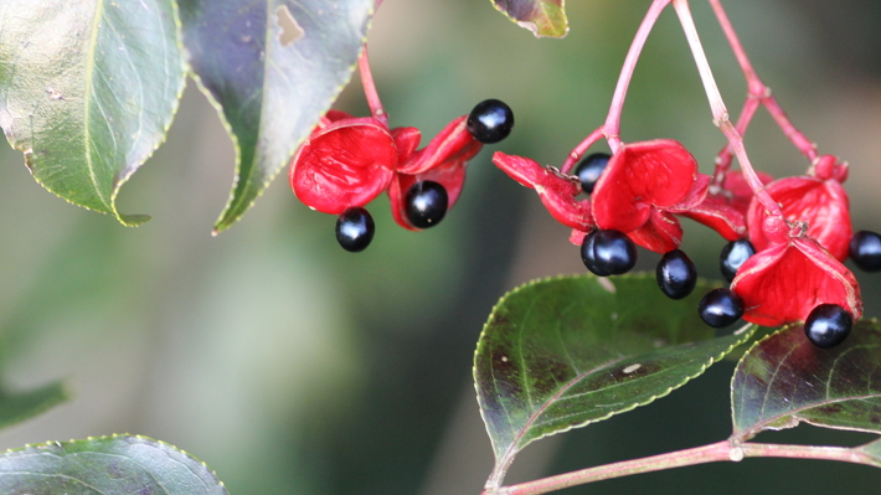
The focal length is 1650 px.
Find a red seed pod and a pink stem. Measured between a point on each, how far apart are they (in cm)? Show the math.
Red seed pod: at (794, 283), depth ≈ 20.0 cm
Pink stem: at (735, 45), depth ≈ 20.9 cm
Offset in the image plane ≈ 3.0 cm
Depth offset = 20.9 - 20.0 = 0.9 cm
Straight-line distance = √(offset in the image plane² + depth offset²) = √(3.0² + 0.9²) = 3.1 cm
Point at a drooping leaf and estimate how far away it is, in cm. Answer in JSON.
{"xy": [88, 6], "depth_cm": 18.0}
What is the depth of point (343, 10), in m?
0.170
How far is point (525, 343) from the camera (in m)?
0.204
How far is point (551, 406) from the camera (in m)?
0.198
